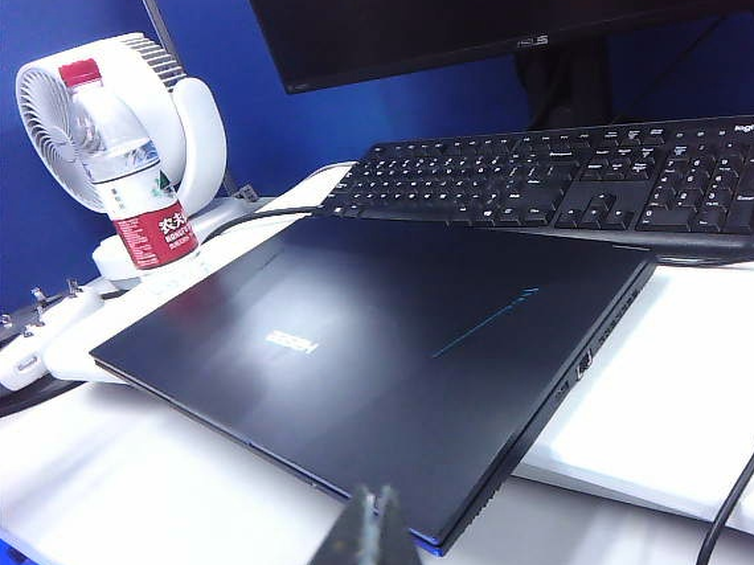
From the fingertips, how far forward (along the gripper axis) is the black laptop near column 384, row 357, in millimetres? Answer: 214 mm
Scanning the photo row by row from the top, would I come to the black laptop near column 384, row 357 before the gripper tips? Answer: yes
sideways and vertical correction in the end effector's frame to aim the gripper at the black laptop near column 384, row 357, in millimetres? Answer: left 23 mm, down 155 mm
